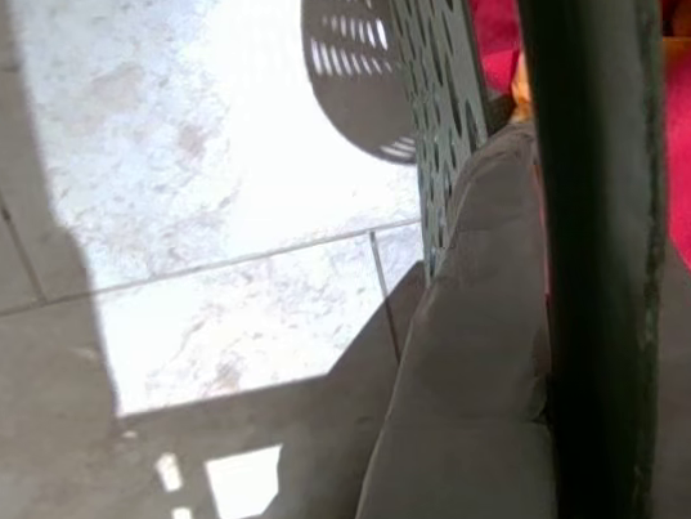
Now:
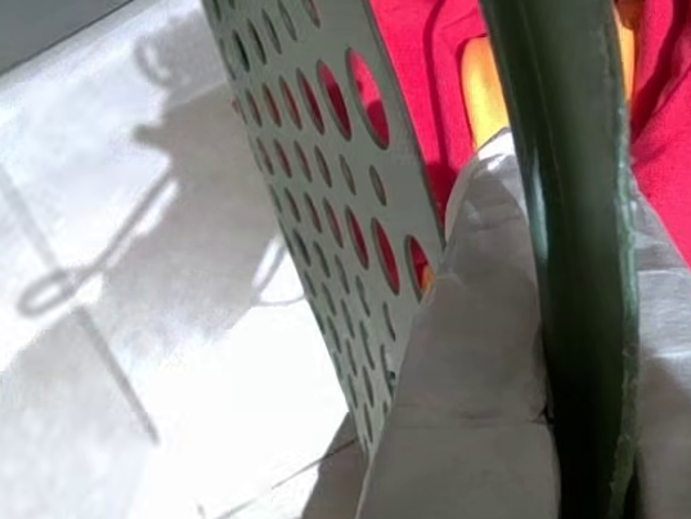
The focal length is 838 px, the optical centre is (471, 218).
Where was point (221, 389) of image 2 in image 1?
[169, 271]
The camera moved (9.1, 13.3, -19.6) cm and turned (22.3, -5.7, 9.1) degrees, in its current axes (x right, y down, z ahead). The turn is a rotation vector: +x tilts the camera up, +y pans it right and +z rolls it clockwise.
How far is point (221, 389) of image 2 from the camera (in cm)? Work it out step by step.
In image 1: (169, 271)
Lens distortion: small
With the camera's turn undone = (169, 271) rotated by (-22.3, 5.7, -9.1) degrees = (272, 664)
Disparity in y = 664 - 389 = 275 px
Pixels from centre = 664 - 218 = 446 px
Depth = (focal length × move down - pixels from centre × move ahead) / disparity = (838 × 13.3 - 446 × (-19.6)) / 275 = (11145.4 - (-8741.6)) / 275 = 19887 / 275 = 72.3 cm
